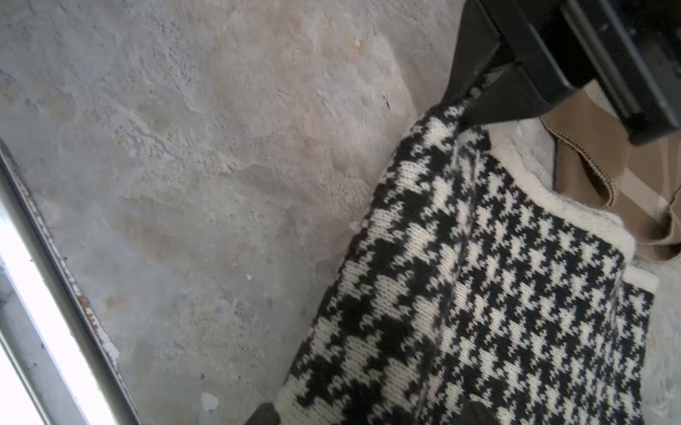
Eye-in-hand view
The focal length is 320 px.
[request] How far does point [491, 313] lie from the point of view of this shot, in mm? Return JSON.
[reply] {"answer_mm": 205}
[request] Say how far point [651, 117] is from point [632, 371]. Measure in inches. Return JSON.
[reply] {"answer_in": 9.7}
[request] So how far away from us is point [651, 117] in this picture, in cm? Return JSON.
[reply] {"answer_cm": 9.1}
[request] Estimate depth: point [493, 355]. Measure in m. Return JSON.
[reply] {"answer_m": 0.199}
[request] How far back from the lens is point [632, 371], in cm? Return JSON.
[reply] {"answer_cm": 23.1}
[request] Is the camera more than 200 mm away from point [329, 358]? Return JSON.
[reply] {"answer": false}
